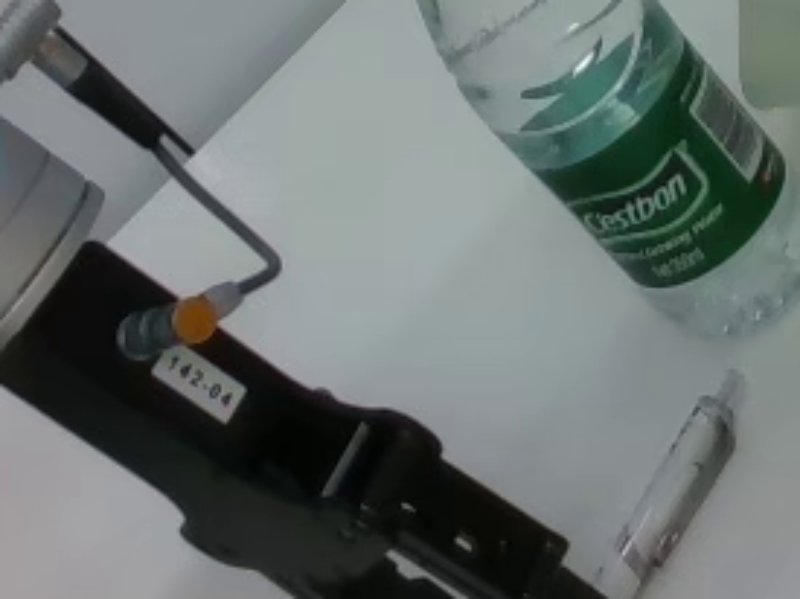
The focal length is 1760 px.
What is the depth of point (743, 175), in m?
0.499
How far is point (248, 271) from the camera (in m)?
0.773
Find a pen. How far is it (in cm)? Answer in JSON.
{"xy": [661, 501], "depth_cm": 47.8}
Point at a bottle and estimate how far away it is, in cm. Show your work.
Pixel: (603, 123)
Edges: (504, 141), (658, 4)
Span in the image = √((658 − 504)² + (141 − 4)²) = 206 px
Real span ≈ 5.8 cm
Depth = focal length × real span / span in the image = 1760 × 5.8 / 206 = 49.6 cm
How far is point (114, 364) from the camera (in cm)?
38.7
